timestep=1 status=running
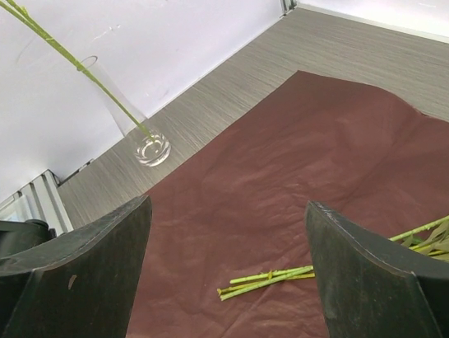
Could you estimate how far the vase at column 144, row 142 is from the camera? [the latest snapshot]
about 24.4 inches

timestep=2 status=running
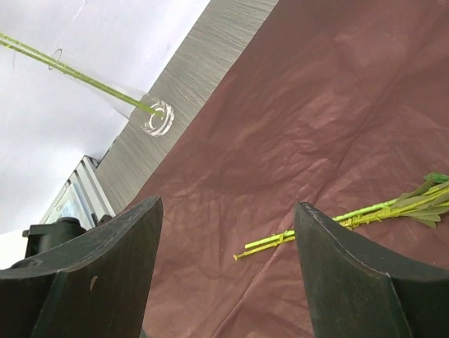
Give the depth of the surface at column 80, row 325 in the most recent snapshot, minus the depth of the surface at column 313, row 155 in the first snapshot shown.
-16.4 inches

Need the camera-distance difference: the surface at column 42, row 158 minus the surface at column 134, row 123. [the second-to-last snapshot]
about 5.0 inches

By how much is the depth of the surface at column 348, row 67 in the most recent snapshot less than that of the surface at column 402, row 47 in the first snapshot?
7.0 inches

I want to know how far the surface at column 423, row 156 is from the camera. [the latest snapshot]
about 12.5 inches

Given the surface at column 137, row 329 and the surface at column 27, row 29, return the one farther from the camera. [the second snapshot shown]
the surface at column 27, row 29

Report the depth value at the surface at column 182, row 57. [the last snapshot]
about 25.7 inches

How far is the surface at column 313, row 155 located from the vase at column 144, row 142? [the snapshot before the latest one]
about 12.5 inches

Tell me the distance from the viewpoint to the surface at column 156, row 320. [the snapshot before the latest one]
about 16.3 inches

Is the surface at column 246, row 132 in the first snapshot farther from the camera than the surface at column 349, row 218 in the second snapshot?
yes

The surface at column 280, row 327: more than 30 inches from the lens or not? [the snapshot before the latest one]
no

